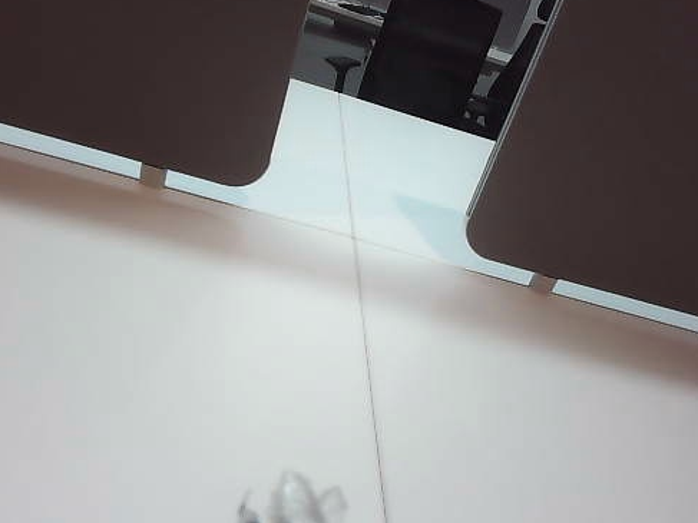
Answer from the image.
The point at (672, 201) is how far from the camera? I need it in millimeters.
That's 623mm.
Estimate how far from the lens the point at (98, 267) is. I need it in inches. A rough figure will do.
It's about 18in away.
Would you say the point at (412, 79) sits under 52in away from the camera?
no
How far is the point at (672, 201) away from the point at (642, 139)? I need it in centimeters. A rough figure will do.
Close to 7cm.
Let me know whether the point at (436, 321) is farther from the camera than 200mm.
yes
